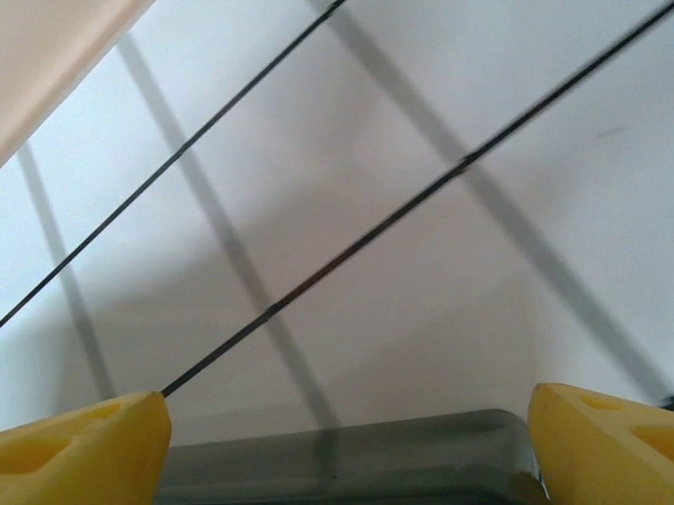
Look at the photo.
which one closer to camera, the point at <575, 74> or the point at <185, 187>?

The point at <575, 74>

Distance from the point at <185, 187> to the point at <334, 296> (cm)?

10.0 cm

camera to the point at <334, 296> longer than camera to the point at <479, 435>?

Yes

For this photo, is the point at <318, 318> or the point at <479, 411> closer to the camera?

The point at <479, 411>

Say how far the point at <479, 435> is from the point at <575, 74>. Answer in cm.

13.1 cm

